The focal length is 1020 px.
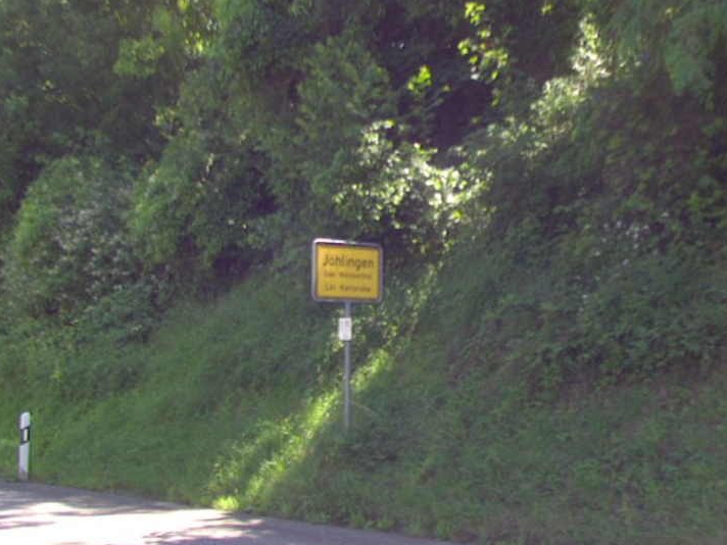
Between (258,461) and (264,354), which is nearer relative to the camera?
(258,461)

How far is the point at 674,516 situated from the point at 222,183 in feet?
44.1

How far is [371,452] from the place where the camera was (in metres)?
11.5

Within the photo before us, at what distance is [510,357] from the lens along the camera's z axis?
11.6m

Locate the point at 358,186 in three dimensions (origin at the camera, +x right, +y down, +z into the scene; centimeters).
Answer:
(-6, -114, 1421)

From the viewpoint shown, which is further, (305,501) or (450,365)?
(450,365)

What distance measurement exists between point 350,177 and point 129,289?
21.1 feet

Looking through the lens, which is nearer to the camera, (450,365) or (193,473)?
(450,365)

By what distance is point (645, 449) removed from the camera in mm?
9218

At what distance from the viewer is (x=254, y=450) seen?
1294cm

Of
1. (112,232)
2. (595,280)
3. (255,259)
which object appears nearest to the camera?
(595,280)

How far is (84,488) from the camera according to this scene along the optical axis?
14071 millimetres

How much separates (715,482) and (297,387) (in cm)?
675

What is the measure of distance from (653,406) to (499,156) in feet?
15.8

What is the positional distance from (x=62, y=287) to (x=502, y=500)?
15512 mm

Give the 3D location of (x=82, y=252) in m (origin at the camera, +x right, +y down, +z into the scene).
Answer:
(-6.24, -0.40, 22.77)

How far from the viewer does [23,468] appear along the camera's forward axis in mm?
15658

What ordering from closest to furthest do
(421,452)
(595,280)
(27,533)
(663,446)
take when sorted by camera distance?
1. (663,446)
2. (27,533)
3. (421,452)
4. (595,280)

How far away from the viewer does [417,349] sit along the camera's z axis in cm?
1333

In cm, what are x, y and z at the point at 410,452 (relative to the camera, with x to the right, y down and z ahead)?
(53, 197, 1131)

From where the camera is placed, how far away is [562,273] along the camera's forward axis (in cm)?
1242

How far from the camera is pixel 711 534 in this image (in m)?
7.98

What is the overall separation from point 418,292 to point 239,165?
7.60m
